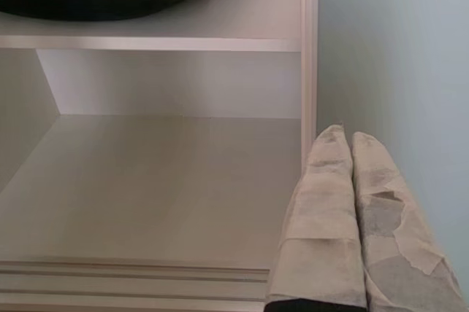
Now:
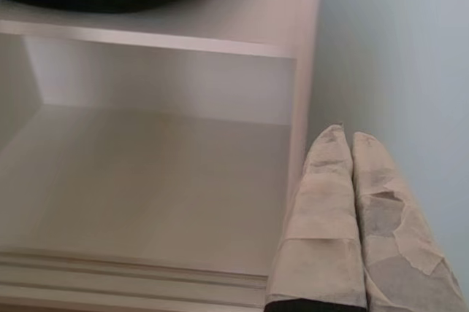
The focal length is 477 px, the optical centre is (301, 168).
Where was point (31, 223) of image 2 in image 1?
[55, 232]
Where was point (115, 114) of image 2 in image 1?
[130, 119]
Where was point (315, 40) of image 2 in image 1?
[319, 32]
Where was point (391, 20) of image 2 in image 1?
[394, 5]
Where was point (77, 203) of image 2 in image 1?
[99, 210]
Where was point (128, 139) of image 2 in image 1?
[144, 143]
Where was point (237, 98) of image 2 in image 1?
[248, 95]
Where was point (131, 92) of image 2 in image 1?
[143, 96]
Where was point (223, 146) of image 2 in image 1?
[238, 144]
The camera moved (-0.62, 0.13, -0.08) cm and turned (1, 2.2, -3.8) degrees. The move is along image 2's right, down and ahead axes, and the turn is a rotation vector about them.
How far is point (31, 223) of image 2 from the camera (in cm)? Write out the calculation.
Match in image 1: (55, 232)
Lens distortion: small
Without the rotation = (55, 232) rotated by (-1, -2.2, 3.8) degrees = (27, 224)
Disparity in x = 27 - 31 = -4 px, too small to triangulate
Depth: about 89.6 cm
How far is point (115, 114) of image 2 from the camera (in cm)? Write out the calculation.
Match in image 1: (130, 119)
Lens distortion: small
Without the rotation = (130, 119) rotated by (-1, -2.2, 3.8) degrees = (113, 115)
Disparity in x = 113 - 115 = -2 px, too small to triangulate
Depth: about 117.2 cm
